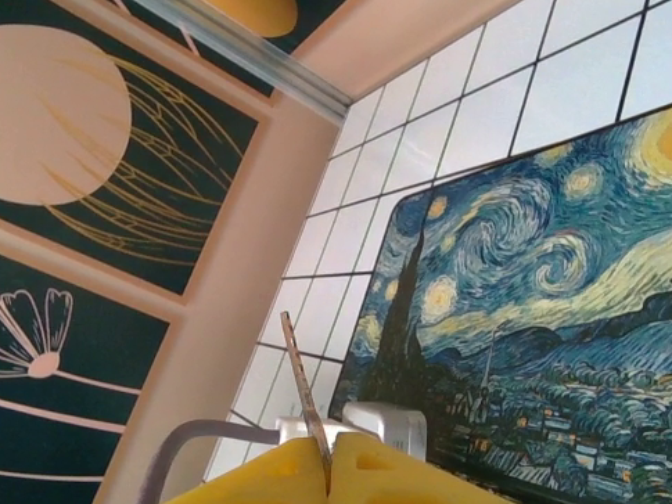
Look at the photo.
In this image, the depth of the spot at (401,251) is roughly 15.2 in.
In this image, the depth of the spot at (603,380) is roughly 8.5 in.
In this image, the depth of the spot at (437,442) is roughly 10.8 in.
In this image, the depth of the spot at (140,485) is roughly 30.0 in.
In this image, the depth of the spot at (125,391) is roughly 30.0 in.
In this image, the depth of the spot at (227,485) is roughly 2.8 in.
